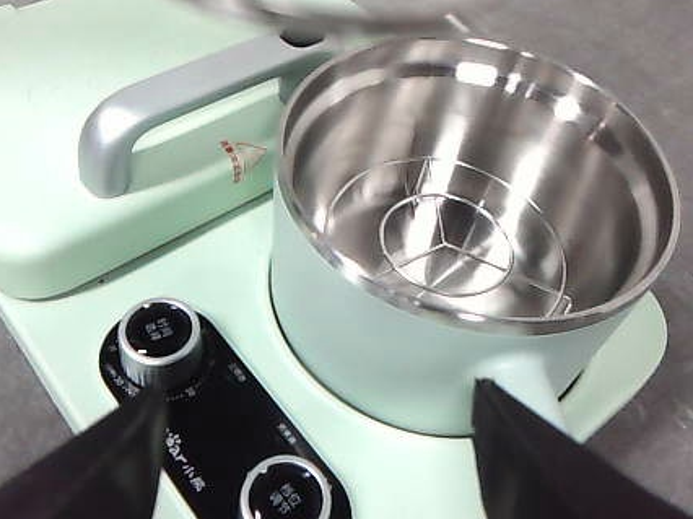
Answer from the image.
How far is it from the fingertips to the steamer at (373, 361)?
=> 15.3 cm
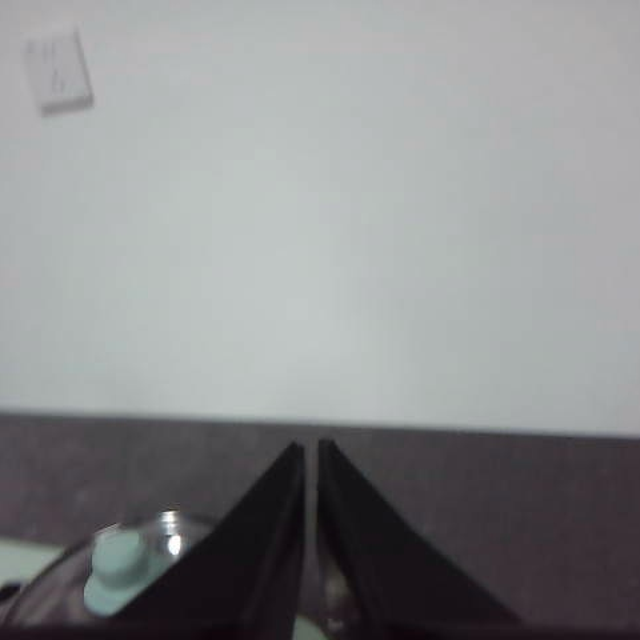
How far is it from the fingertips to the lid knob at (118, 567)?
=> 26.2 cm
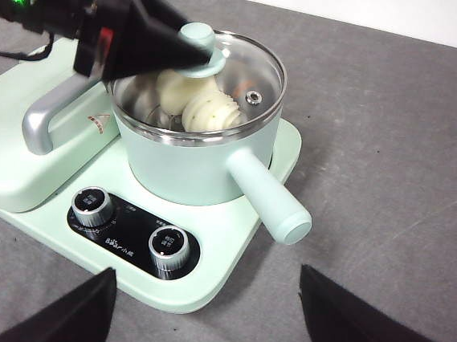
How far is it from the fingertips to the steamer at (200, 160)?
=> 18.0 cm
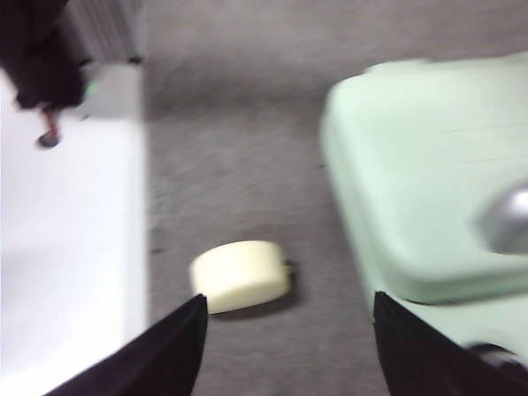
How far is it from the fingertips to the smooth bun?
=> 13.2 cm
